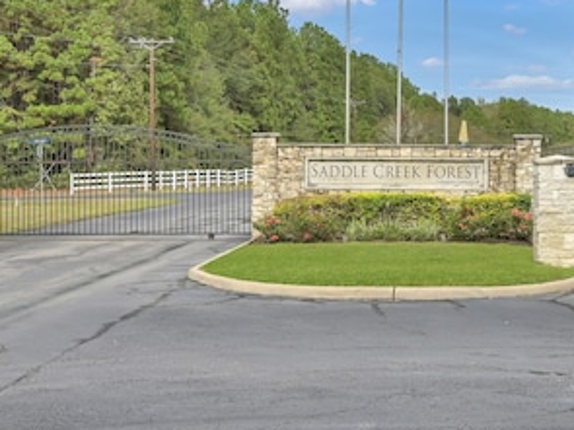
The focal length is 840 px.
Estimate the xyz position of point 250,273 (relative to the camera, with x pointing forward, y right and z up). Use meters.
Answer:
(12.92, -0.53, -0.87)

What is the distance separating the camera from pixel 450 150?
18.8 m

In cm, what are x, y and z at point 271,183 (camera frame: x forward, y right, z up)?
(1935, -32, 72)

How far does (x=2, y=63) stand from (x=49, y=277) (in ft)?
142

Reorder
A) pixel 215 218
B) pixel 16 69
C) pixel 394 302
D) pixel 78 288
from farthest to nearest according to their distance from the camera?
pixel 16 69 > pixel 215 218 > pixel 78 288 > pixel 394 302

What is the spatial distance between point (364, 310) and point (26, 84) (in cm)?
4725

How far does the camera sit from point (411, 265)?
42.5ft

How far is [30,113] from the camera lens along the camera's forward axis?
2061 inches

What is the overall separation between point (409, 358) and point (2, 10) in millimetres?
52300

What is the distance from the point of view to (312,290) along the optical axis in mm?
11362

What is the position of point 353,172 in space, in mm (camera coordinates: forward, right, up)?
(19121, 1524, 979)

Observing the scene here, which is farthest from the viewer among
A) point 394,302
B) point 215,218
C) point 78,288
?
point 215,218

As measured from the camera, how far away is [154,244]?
20.0 meters

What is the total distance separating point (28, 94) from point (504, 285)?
47.7 meters

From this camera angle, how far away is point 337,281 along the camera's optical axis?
11769mm

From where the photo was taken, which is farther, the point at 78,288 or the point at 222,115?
the point at 222,115

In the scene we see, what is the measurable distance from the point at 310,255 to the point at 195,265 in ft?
7.00

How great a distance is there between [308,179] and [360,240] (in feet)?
8.51

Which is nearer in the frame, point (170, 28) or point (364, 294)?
point (364, 294)

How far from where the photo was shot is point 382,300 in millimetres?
10893

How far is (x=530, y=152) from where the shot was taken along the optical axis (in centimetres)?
1848

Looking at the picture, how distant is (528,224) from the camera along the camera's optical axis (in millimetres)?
16953

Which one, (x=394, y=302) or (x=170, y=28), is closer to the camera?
(x=394, y=302)
